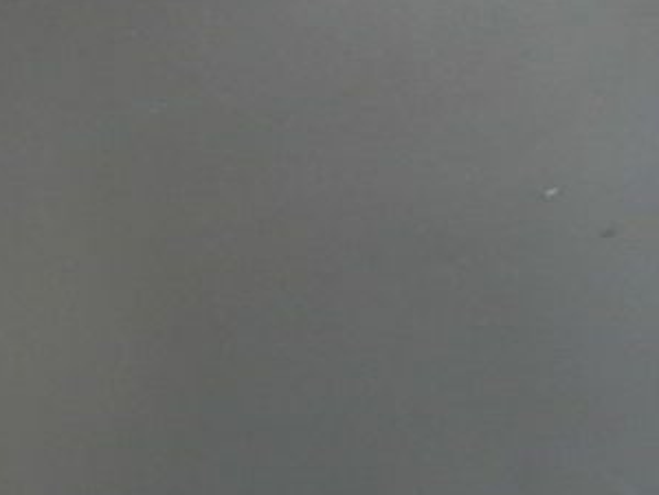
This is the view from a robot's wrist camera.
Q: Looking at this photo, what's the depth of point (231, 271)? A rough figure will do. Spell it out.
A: thirty-nine centimetres
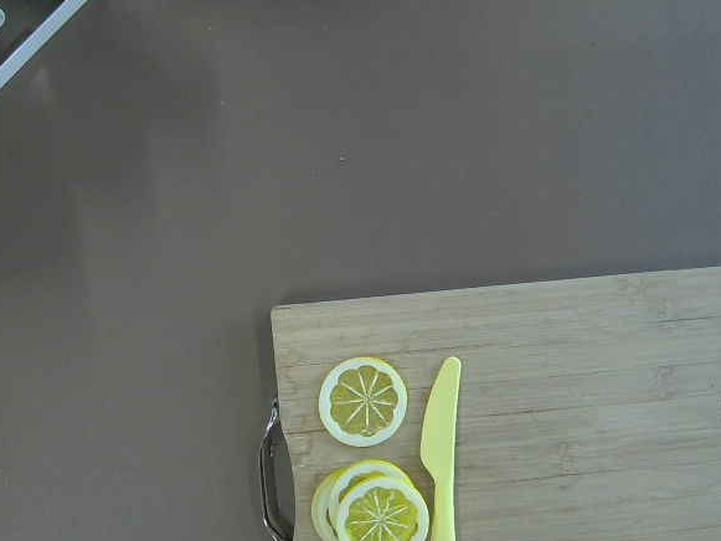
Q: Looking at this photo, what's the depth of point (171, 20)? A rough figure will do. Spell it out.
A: forty centimetres
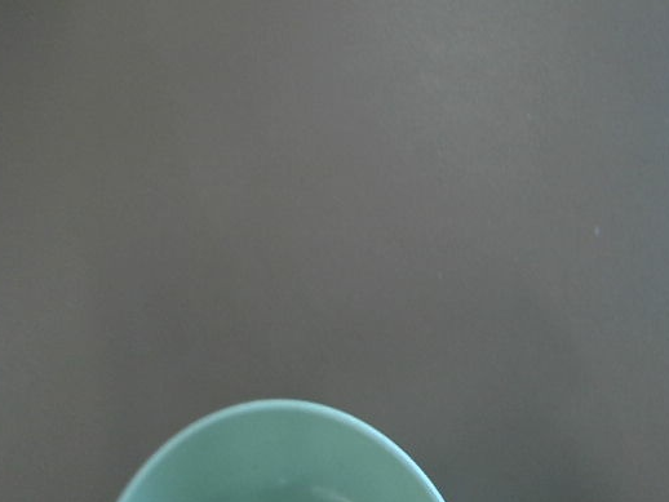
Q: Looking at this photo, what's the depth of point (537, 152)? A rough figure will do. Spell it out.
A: twenty-seven centimetres
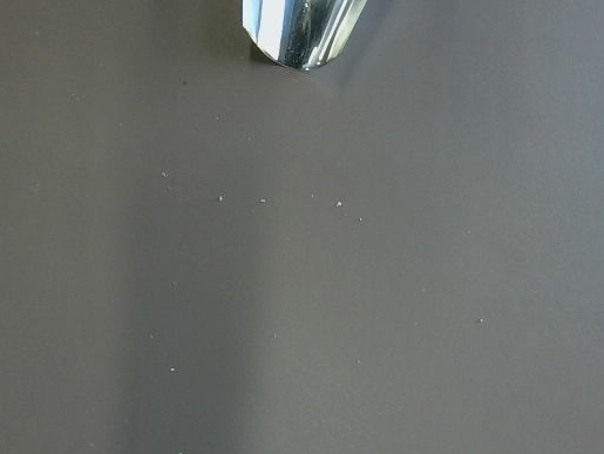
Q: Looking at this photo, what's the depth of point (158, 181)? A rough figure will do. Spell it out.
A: thirty-eight centimetres
